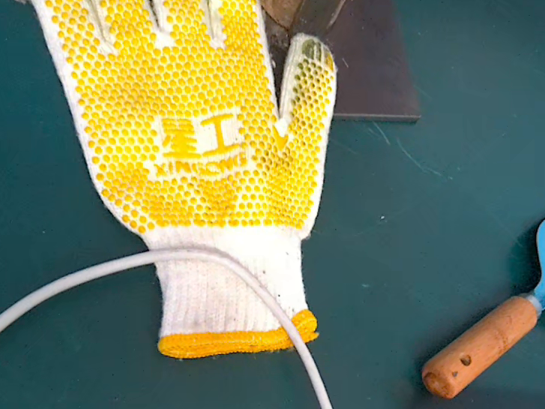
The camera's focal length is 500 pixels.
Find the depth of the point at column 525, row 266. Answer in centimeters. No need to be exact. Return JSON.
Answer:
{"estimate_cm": 31}
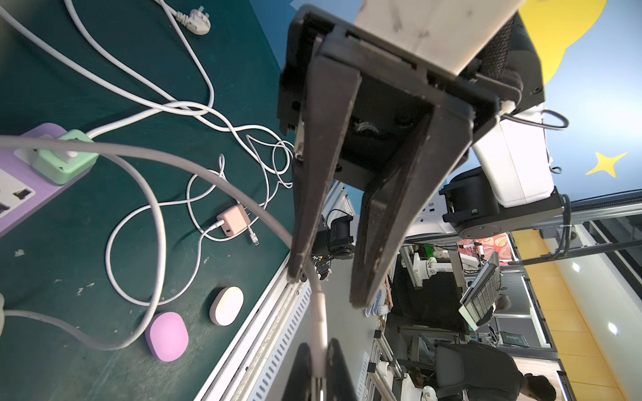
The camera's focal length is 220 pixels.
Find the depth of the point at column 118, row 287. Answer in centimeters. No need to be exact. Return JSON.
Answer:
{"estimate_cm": 27}
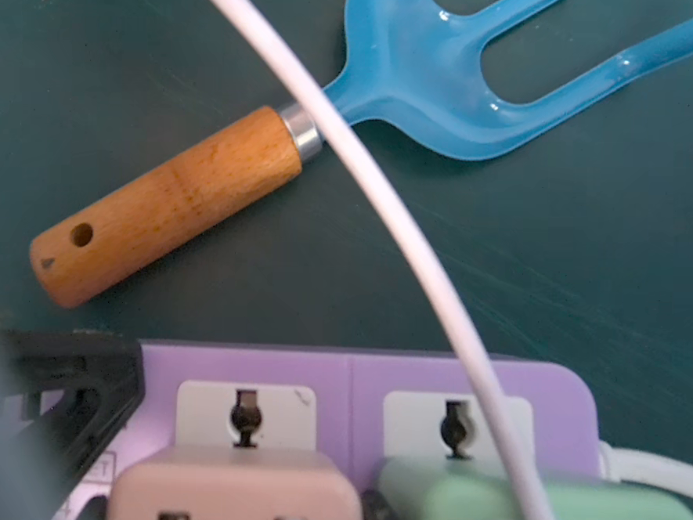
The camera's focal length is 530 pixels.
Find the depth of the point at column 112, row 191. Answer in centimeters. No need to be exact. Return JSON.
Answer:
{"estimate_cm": 16}
